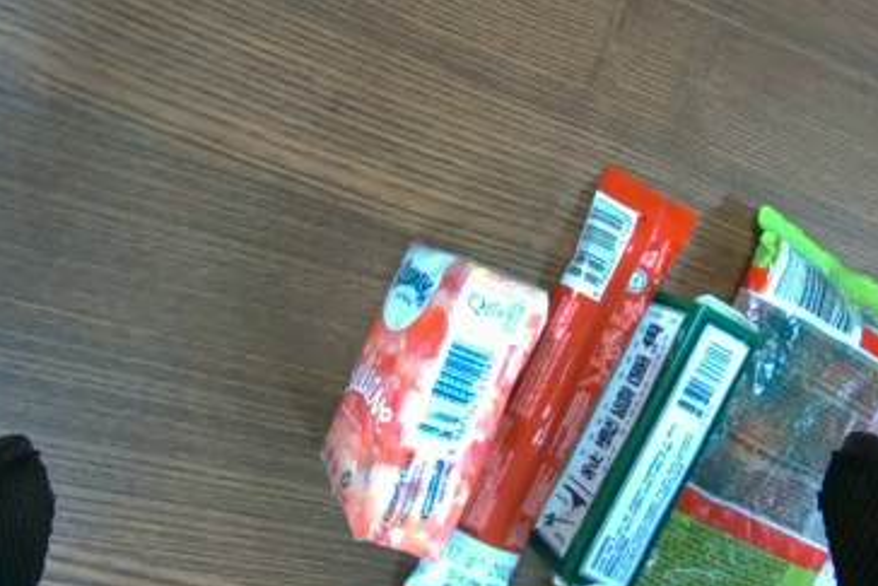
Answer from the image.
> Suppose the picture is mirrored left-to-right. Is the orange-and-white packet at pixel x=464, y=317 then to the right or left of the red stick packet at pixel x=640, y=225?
Right.
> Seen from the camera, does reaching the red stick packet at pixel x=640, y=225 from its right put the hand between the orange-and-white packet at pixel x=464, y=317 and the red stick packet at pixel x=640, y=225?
No.
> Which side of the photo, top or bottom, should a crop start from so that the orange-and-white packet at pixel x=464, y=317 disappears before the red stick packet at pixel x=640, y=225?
Bottom.
